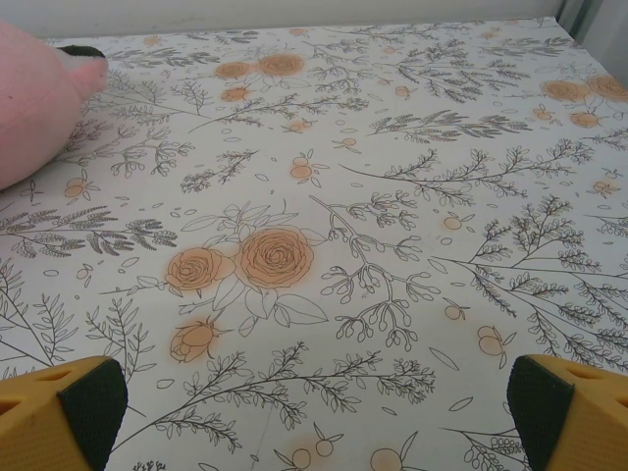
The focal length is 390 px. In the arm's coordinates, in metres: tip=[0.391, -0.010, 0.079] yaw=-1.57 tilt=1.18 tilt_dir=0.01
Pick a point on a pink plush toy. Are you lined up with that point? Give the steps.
Pink plush toy: at (46, 82)
Spot straight below the gripper: (324, 444)
Offset right in the picture ≈ -0.146 m
Offset up in the picture ≈ 0.163 m
Picture right, in the arm's axes = (cos(yaw), sin(yaw)) = (cos(-1.57), sin(-1.57)) = (0.001, -1.000)
Picture up, in the arm's axes = (-sin(yaw), cos(yaw)) = (1.000, 0.001)
Move = offset right * picture right + offset up * picture up = -0.146 * (0.001, -1.000) + 0.163 * (1.000, 0.001) = (0.163, 0.146) m
New position = tip + move = (0.391, -0.010) + (0.163, 0.146) = (0.554, 0.136) m
Distance to move = sqrt(0.163^2 + 0.146^2) = 0.219 m
Lined up (within 0.02 m)? 0.219 >= 0.02, so no
